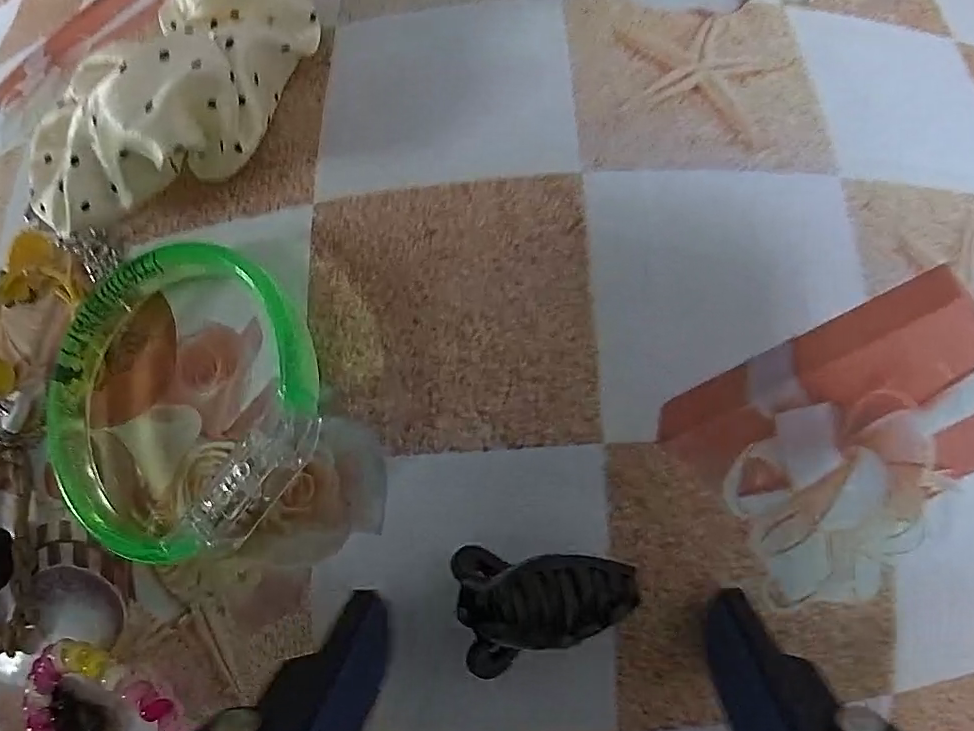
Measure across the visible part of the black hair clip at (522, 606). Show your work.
Real size ≈ 3.5 cm
Endpoints: (457, 615), (637, 591)
Size in the image = √((637 − 457)² + (615 − 591)²) = 182 px
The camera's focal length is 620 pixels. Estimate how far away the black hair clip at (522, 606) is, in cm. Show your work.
Distance from the camera = focal length × real size ÷ size in the image = 620 × 3.5 ÷ 182 = 11.9 cm
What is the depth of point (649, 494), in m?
0.128
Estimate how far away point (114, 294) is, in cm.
12.5
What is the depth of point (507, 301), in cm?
13.3
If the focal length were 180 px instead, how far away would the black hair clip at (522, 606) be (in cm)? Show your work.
Distance from the camera = focal length × real size ÷ size in the image = 180 × 3.5 ÷ 182 = 3.5 cm
